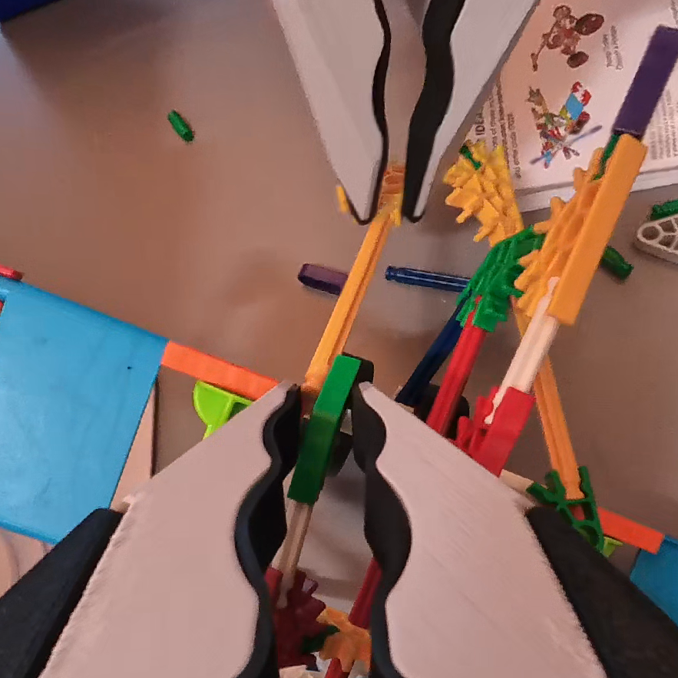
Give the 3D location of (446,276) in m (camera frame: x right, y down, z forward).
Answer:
(0.044, -0.022, 0.266)

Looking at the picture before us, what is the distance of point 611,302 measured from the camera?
0.25m

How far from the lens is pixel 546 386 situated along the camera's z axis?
0.541ft

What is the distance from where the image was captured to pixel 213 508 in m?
0.09

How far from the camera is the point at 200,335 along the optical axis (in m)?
0.28

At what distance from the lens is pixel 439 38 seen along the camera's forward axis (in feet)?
0.57

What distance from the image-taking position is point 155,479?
0.322ft

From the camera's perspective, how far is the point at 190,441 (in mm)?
262

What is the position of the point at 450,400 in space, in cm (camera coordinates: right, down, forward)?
(2.9, 1.8, 16.1)

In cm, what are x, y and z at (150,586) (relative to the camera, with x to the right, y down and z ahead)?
(-2.5, 3.3, 7.6)

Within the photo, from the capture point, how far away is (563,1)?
30.6cm

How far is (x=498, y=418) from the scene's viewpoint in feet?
0.41
